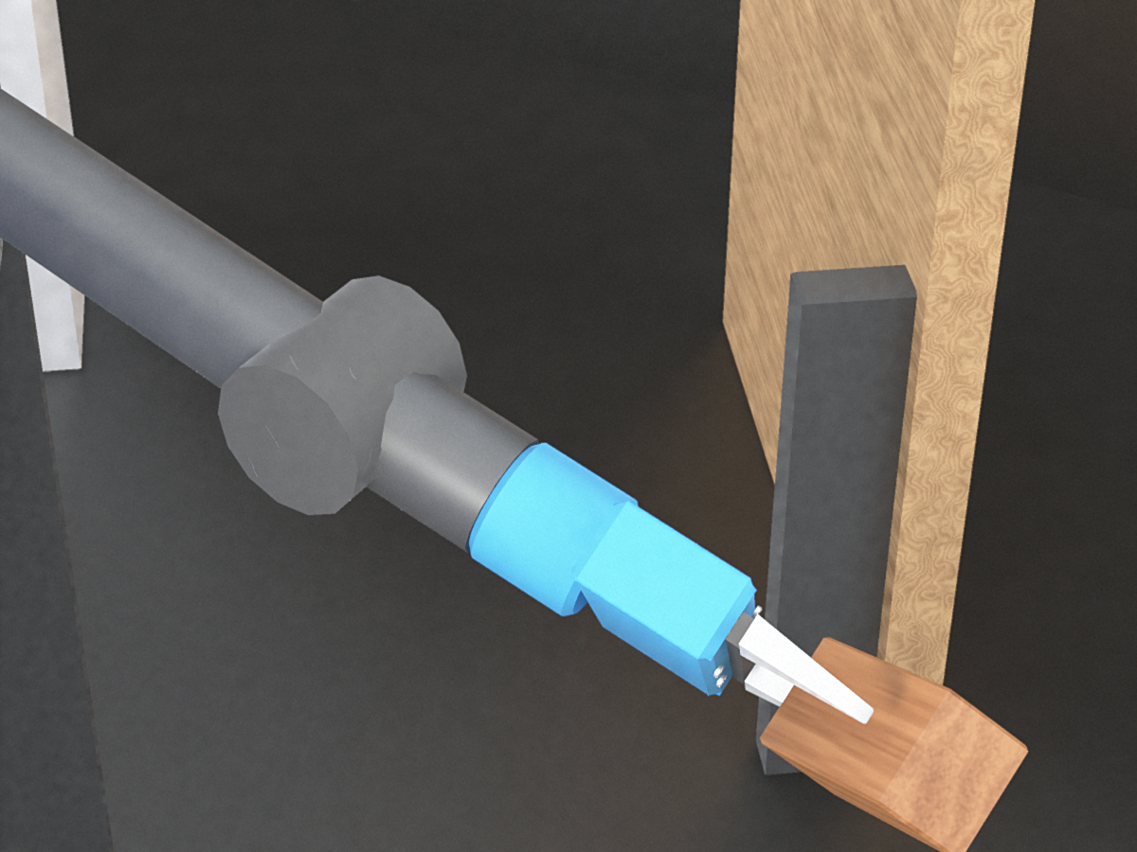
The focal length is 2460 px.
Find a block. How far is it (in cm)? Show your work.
Location: (900, 749)
Edge pixels: (856, 805), (933, 681)
Apparent span = sqrt((933 - 856)^2 + (805 - 681)^2) = 146 px
Physical span: about 5.1 cm
Distance = focal length * physical span / apparent span = 2460 * 5.1 / 146 = 85.9 cm
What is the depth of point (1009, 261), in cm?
307.4
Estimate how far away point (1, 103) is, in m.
0.932
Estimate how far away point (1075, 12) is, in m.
3.063
